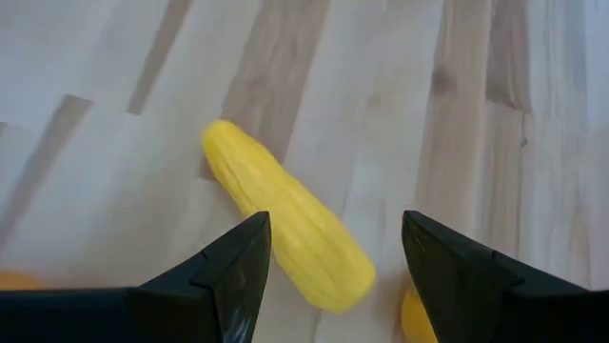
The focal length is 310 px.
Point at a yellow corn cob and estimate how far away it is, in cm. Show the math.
Position in the image: (326, 265)
Opposite edges: (219, 121), (355, 303)
Apparent span = sqrt((355 - 219)^2 + (303 - 121)^2) = 227 px
Physical span: about 11.6 cm
Distance = focal length * physical span / apparent span = 310 * 11.6 / 227 = 15.8 cm
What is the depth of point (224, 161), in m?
0.16
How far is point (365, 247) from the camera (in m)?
0.18
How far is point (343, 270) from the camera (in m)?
0.15
